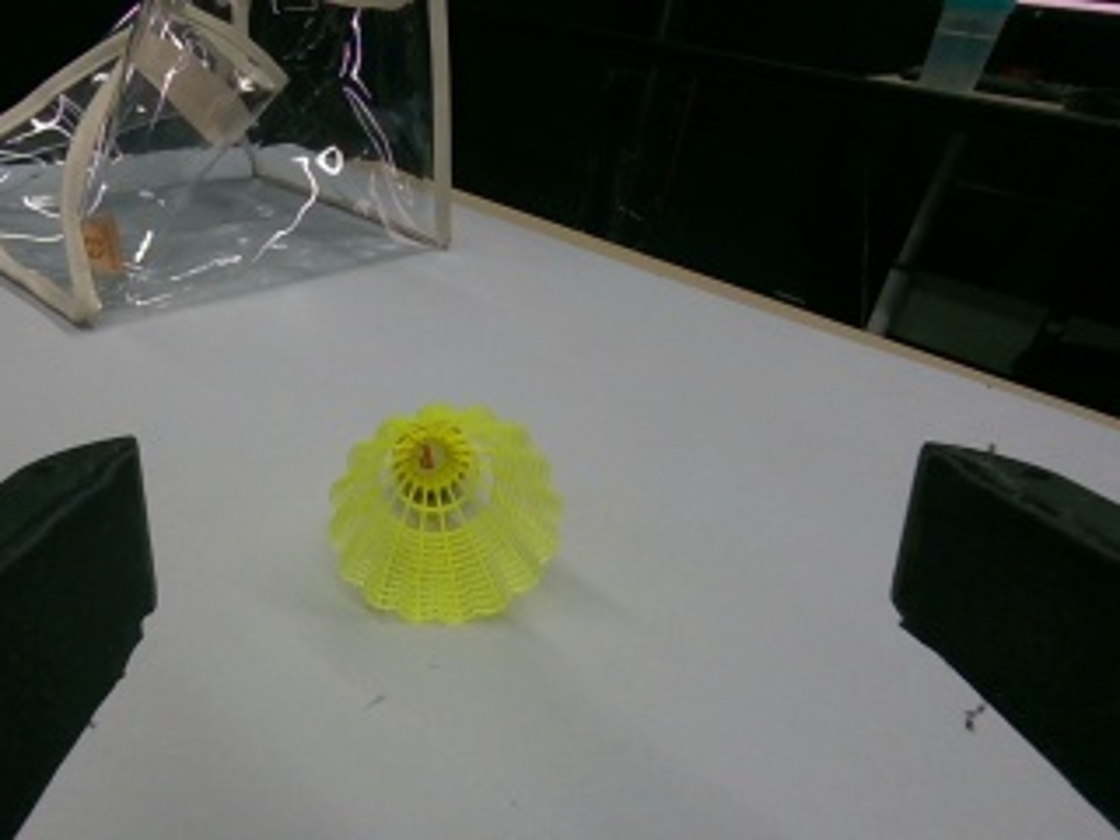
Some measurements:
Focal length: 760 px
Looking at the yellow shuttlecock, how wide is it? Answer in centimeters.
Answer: 6.3 centimeters.
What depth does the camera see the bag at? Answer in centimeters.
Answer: 56.6 centimeters.
